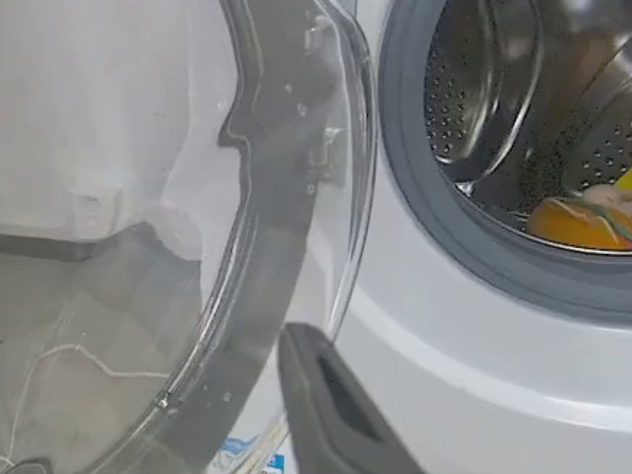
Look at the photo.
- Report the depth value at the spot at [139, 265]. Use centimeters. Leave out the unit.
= 30.2
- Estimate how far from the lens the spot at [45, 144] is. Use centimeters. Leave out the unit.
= 25.9
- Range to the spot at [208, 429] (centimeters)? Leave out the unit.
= 31.6
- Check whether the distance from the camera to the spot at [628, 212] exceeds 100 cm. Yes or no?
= no
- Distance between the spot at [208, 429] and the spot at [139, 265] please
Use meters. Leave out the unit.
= 0.082
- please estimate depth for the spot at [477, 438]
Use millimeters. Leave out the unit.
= 601
